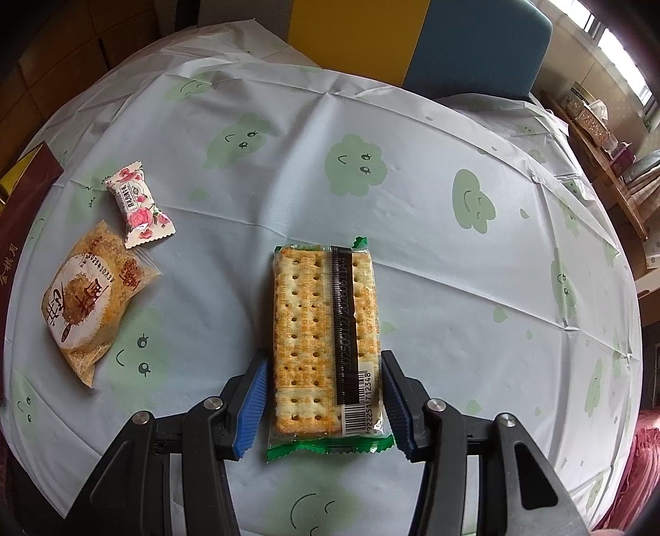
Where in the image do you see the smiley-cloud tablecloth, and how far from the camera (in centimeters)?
(412, 247), 15.0 centimeters

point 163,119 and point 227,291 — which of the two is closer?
point 227,291

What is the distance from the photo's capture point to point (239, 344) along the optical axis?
0.120 metres

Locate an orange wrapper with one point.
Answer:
[88,303]

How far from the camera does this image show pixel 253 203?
14.6 cm

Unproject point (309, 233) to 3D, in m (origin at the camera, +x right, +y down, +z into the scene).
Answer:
(-0.009, -0.032, 0.144)

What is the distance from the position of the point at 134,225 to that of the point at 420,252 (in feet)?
0.583

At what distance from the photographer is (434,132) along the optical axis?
7.71 inches

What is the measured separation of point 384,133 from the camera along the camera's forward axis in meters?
0.184

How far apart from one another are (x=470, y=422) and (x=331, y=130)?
211 millimetres

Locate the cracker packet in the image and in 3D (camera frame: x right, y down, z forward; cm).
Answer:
[323,337], at (0.0, 2.1, 10.8)

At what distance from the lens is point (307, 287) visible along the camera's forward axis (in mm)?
115

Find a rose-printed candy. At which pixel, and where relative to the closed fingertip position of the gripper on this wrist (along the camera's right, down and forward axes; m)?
(138, 205), offset (-0.118, -0.089, -0.007)

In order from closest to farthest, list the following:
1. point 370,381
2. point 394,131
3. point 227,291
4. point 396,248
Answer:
1. point 370,381
2. point 227,291
3. point 396,248
4. point 394,131

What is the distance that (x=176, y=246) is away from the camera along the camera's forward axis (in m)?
0.132

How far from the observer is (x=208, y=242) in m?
0.135

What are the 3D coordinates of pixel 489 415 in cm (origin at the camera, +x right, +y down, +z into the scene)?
(10.3, 7.9, 11.8)

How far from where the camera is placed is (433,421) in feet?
0.220

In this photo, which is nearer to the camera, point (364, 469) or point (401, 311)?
point (364, 469)

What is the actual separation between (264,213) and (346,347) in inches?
3.62

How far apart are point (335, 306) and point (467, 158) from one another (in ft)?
0.655
